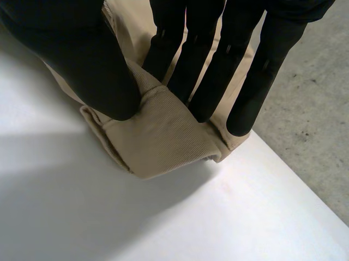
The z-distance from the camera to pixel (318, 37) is 0.457 meters.
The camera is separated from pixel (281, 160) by 0.491 meters.
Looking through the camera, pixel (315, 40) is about 0.460 meters away.
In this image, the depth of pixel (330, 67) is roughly 0.448 meters.
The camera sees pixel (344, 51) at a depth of 0.435 meters.
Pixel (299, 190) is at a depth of 0.445 meters.
